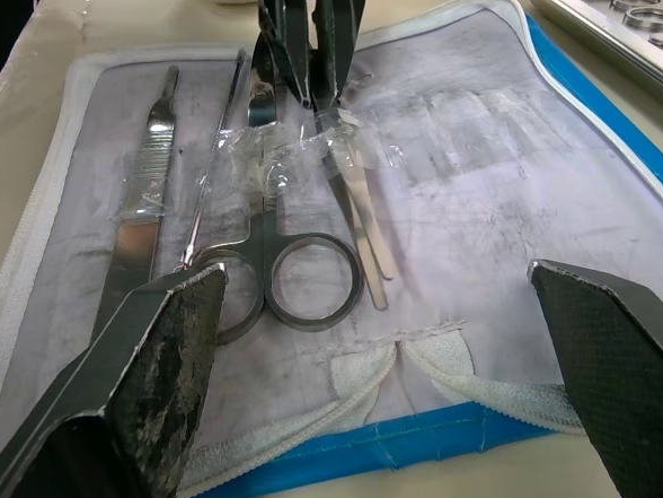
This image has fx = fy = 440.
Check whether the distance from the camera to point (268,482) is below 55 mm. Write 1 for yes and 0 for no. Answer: 0
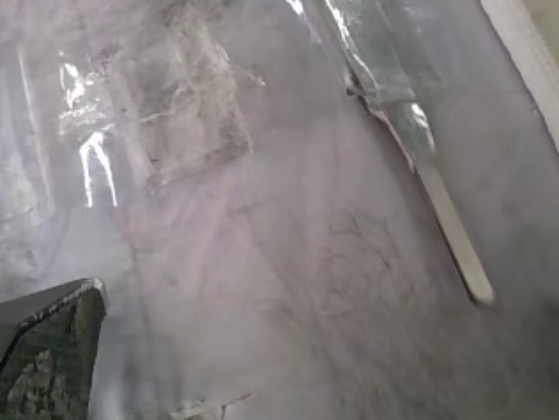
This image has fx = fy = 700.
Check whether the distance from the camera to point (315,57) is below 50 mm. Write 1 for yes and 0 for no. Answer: 0
